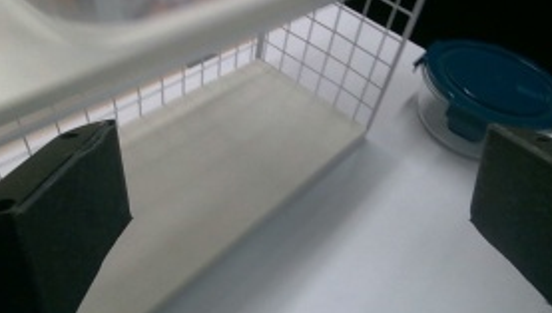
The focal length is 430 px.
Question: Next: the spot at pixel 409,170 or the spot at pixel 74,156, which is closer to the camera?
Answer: the spot at pixel 74,156

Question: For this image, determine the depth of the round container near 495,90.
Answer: 42.9 cm

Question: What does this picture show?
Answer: Two dark gripper fingers frame a view of a white wire-sided rack with a pale flat base on a white surface, with a round blue-lidded container to the right.

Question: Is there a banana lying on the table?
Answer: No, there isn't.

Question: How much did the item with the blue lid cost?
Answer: The photo can't tell that.

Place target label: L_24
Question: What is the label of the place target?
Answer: L_24

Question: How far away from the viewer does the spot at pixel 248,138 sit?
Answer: 40.4 cm

